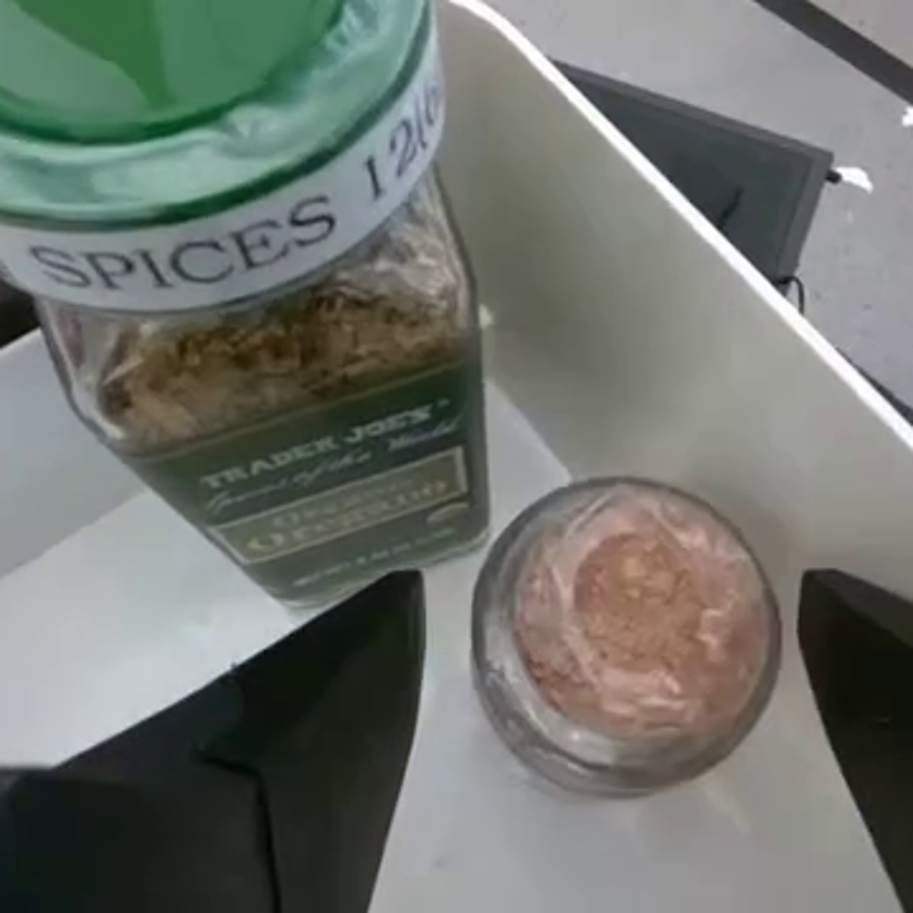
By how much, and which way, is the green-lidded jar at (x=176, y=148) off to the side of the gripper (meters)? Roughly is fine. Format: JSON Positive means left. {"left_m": 0.03}
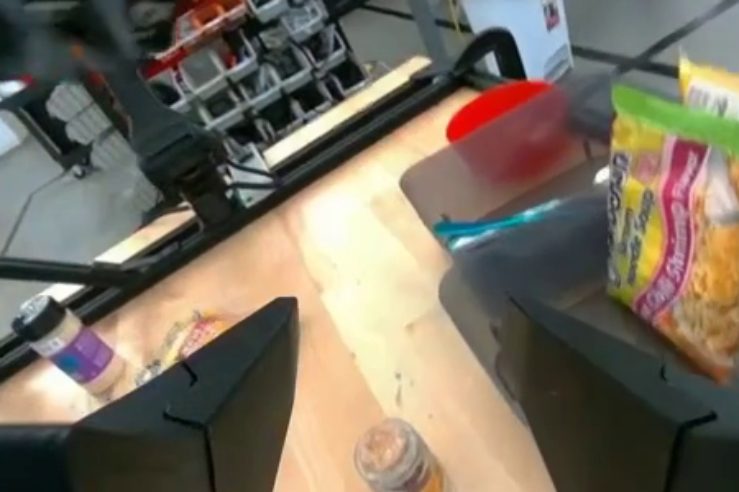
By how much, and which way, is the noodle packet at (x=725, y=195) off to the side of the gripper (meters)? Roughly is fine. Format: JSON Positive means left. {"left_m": -0.16}
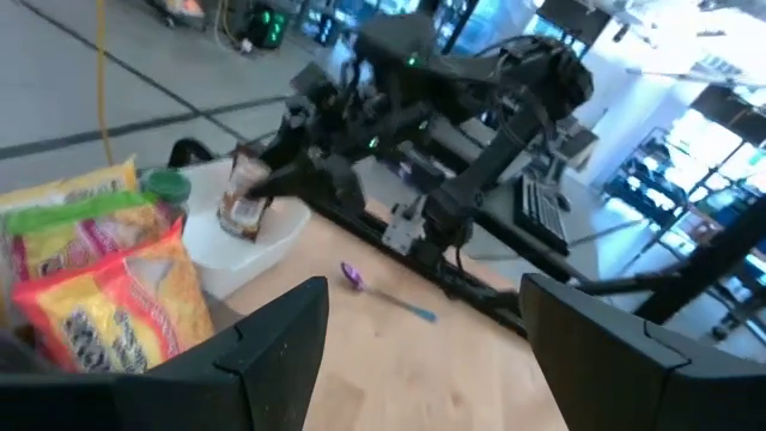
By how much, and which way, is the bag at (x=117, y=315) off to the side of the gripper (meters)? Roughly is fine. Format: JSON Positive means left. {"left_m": 0.20}
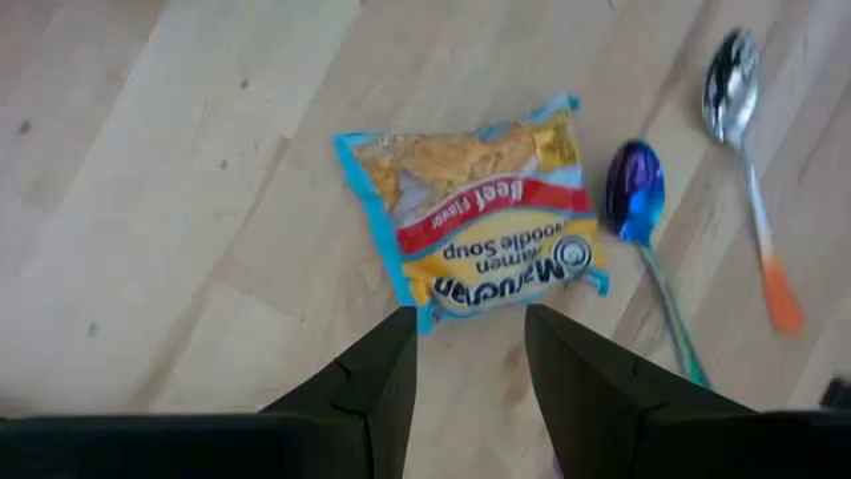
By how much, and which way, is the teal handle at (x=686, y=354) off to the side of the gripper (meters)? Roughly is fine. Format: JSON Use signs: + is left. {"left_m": -0.16}
